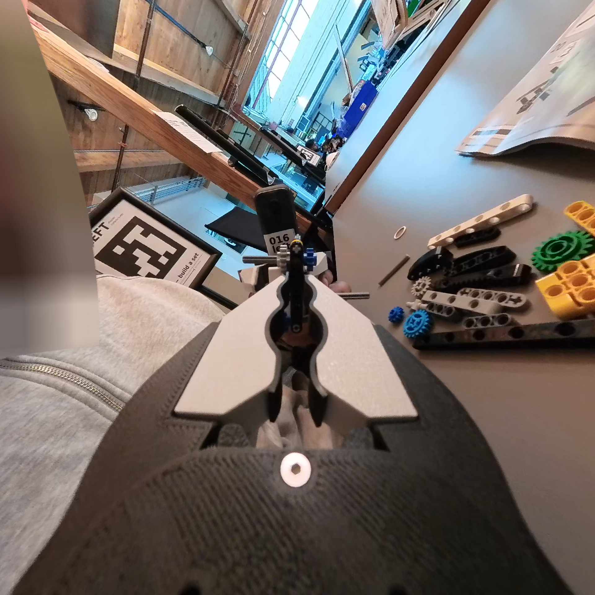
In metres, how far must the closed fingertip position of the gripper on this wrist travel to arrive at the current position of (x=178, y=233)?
0.68

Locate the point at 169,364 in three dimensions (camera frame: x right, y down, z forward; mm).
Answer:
(-40, 21, 77)

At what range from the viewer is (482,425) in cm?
10.9

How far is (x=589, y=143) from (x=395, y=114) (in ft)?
2.05

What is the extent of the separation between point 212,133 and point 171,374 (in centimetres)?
80.9

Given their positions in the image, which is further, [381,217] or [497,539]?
[381,217]

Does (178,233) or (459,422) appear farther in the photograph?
(178,233)

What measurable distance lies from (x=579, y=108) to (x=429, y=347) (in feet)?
0.47

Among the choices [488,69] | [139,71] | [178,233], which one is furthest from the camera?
[139,71]

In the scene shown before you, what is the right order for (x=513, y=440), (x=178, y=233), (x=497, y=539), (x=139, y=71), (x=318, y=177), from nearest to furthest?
(x=497, y=539) → (x=513, y=440) → (x=178, y=233) → (x=318, y=177) → (x=139, y=71)

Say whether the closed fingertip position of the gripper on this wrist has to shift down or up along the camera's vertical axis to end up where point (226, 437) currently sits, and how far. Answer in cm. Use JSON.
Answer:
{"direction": "down", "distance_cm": 4.7}

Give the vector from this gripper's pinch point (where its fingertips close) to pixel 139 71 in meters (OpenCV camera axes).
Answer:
(-1.821, -2.584, 2.720)

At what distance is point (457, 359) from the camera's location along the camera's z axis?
0.450 ft

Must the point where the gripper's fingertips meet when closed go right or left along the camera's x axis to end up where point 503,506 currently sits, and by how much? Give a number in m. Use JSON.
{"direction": "right", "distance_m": 0.040}

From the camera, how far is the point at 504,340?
0.368 feet

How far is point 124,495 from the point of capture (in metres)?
0.05

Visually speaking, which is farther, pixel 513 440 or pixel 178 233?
pixel 178 233

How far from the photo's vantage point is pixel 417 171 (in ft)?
1.11

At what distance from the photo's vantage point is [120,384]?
0.21 metres

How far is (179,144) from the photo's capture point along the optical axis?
1.73 m

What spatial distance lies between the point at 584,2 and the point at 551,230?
25.8cm

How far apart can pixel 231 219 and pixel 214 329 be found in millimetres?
1301

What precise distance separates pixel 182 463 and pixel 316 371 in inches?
1.58

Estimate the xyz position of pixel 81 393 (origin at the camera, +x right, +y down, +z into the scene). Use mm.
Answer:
(-161, 72, 186)

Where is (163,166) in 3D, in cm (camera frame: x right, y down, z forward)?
(-257.9, -251.9, 481.4)

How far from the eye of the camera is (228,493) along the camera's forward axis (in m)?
0.05

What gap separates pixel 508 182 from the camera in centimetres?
17.7
